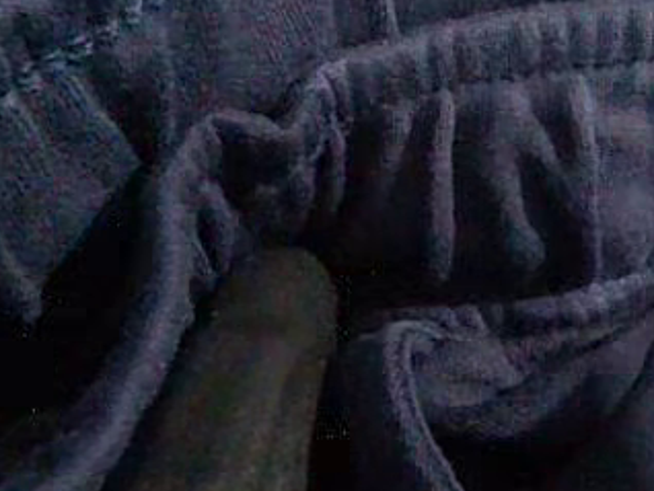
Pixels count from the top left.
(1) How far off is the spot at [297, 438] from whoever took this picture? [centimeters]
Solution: 6.8 cm.
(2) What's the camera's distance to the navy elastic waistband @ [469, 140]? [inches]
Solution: 3.9 in.
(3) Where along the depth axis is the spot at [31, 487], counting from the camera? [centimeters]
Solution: 6.6 cm.
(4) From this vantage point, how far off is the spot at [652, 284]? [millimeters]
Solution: 100 mm.
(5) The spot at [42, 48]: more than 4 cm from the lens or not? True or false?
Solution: True.
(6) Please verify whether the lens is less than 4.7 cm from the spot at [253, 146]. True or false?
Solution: False.
